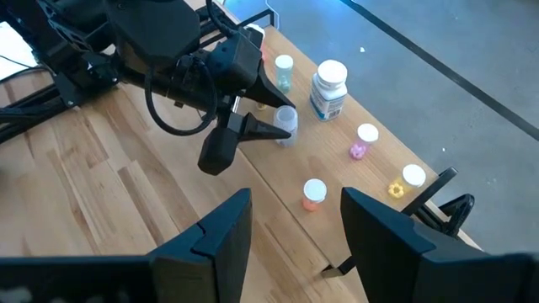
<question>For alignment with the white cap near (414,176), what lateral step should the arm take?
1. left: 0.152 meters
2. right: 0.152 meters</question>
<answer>2</answer>
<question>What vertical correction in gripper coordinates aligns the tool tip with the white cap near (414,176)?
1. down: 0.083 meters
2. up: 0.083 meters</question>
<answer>1</answer>
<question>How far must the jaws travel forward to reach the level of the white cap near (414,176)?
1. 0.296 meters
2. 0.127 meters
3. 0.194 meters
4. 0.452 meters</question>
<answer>3</answer>
